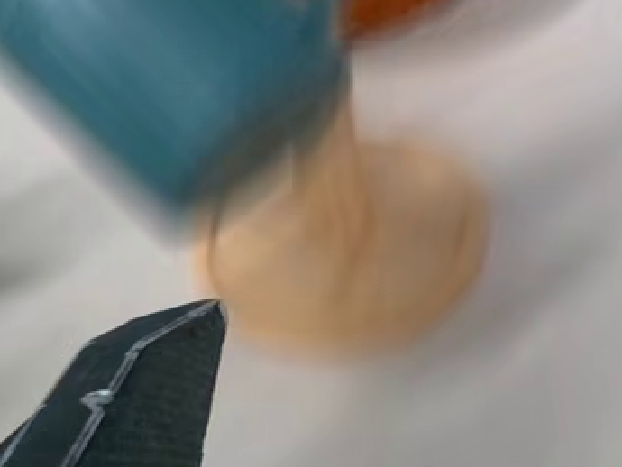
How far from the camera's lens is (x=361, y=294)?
254 mm

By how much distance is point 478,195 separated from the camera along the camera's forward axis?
27.7 cm

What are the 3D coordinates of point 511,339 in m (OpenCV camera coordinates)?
(0.068, 0.036, 0.235)

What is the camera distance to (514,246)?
10.28 inches

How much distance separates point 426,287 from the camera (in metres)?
0.248

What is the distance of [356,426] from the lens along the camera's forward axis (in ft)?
0.741

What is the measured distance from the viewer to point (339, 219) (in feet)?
0.896

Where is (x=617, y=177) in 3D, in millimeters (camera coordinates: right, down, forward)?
(124, -23, 277)

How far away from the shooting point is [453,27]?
0.385m

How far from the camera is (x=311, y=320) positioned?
258 mm

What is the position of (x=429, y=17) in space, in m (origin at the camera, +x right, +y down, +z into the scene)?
(0.067, -0.122, 0.398)

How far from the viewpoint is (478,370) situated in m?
0.230

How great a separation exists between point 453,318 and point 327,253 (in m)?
0.053
